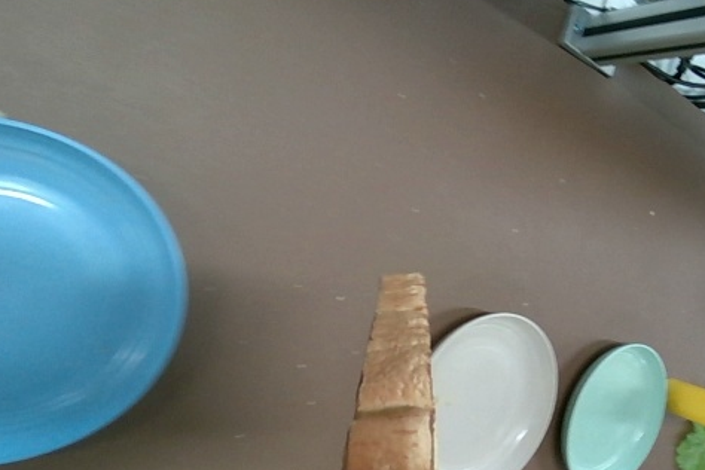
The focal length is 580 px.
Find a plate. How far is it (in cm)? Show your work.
Pixel: (73, 286)
Opposite edges: (72, 140), (72, 442)
Size in pixels = 442 - 140 = 302 px
True size ≈ 18.4 cm
Depth = focal length * true size / size in pixels = 580 * 18.4 / 302 = 35.3 cm
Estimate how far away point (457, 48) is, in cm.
49.9
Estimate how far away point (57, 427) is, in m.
0.355
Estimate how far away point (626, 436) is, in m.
0.782
